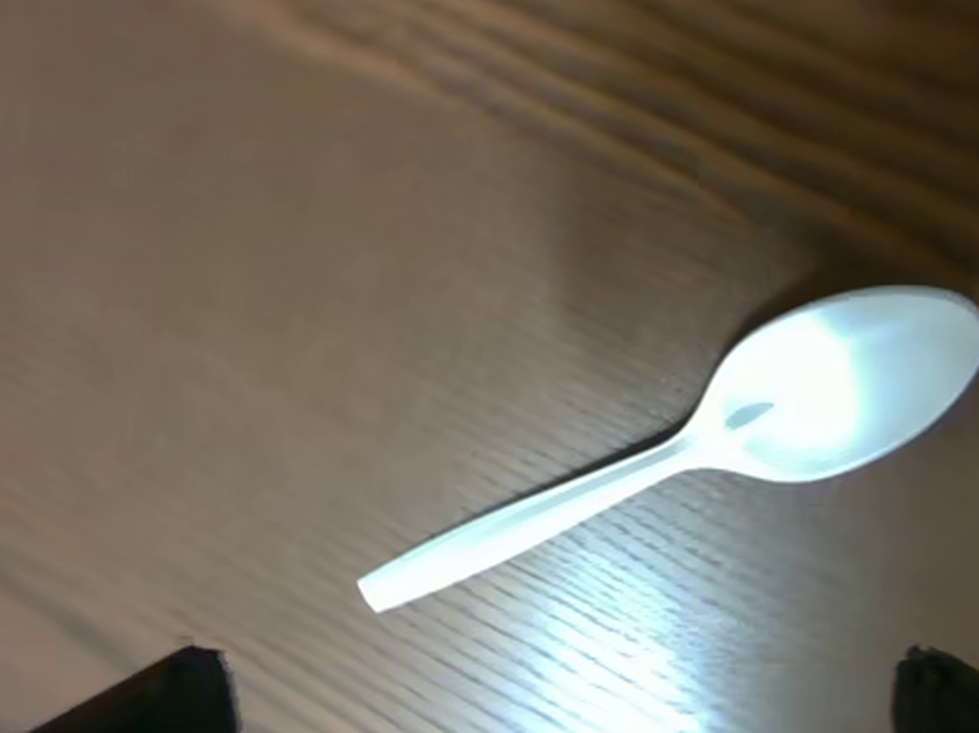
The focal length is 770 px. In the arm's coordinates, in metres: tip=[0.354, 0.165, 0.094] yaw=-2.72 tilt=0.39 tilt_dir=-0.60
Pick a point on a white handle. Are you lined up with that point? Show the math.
White handle: pixel (491, 538)
Where the gripper would land: (636, 504)
Error right in the image ≈ -0.039 m
Error up in the image ≈ -0.011 m
Image right, in the arm's axes = (cos(yaw), sin(yaw)) = (cos(-2.72), sin(-2.72)) = (-0.912, -0.409)
Image up, in the arm's axes = (-sin(yaw), cos(yaw)) = (0.409, -0.912)
Move = error right × image right + error up × image up = -0.039 × (-0.912, -0.409) + (-0.011) × (0.409, -0.912) = (0.031, 0.026) m
New position = tip + move = (0.354, 0.165) + (0.031, 0.026) = (0.385, 0.191) m
Length of the move = √(0.031² + 0.026²) = 0.040 m
Lined up (within 0.02 m)? 0.040 ≥ 0.02, so no
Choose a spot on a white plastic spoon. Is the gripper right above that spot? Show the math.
White plastic spoon: pixel (848, 373)
Where the gripper would land: (636, 504)
Error right in the image ≈ 0.048 m
Error up in the image ≈ 0.036 m
Image right, in the arm's axes = (cos(yaw), sin(yaw)) = (cos(-2.72), sin(-2.72)) = (-0.912, -0.409)
Image up, in the arm's axes = (-sin(yaw), cos(yaw)) = (0.409, -0.912)
Move = error right × image right + error up × image up = 0.048 × (-0.912, -0.409) + 0.036 × (0.409, -0.912) = (-0.029, -0.052) m
New position = tip + move = (0.354, 0.165) + (-0.029, -0.052) = (0.325, 0.113) m
Length of the move = √((-0.029)² + (-0.052)²) = 0.060 m
Lined up (within 0.02 m)? 0.060 ≥ 0.02, so no
